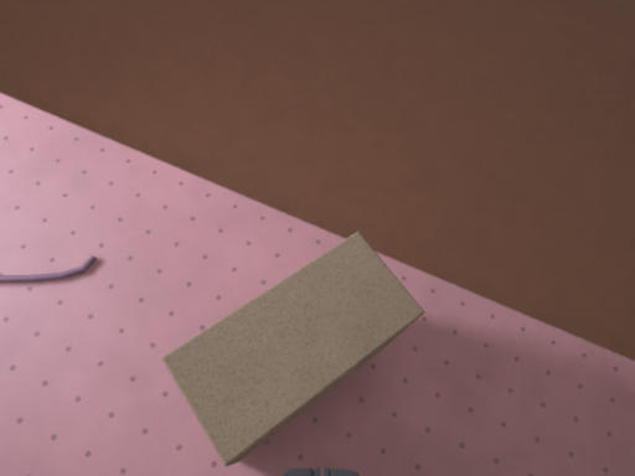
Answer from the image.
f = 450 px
Q: Which is farther out, point (473, 22) or the box seen at (290, 346)? Reply in plain English.
A: It would be point (473, 22).
Q: Which is farther out, point (618, 299) or point (160, 278)? Reply in plain English.
A: It would be point (618, 299).
Q: Which is farther out, point (329, 439) or point (21, 175)? Reply in plain English.
A: It would be point (21, 175).
Q: Judging from the image, how far is the box seen at (290, 346) from point (473, 22)? Reply in plain English.
A: Roughly 151.3cm.
Q: Calculate the distance from point (21, 175) to point (329, 439). Reply in plain English.
A: Just about 26.4cm.
